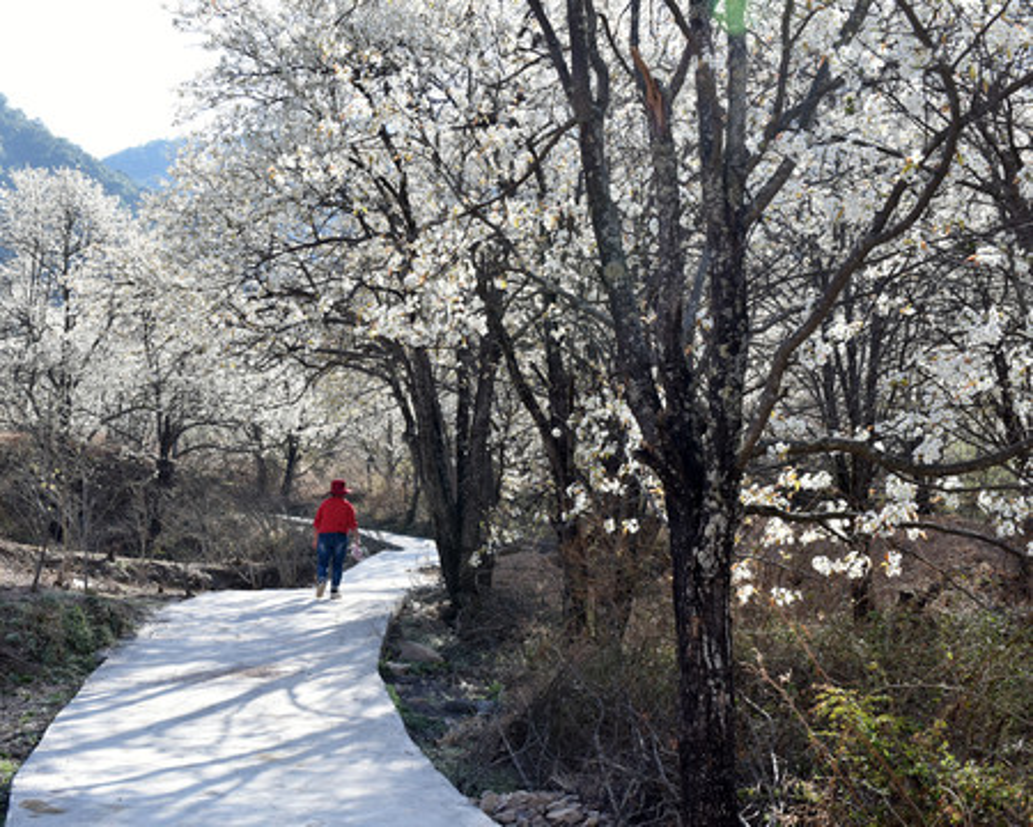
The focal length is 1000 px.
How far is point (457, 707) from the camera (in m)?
8.277
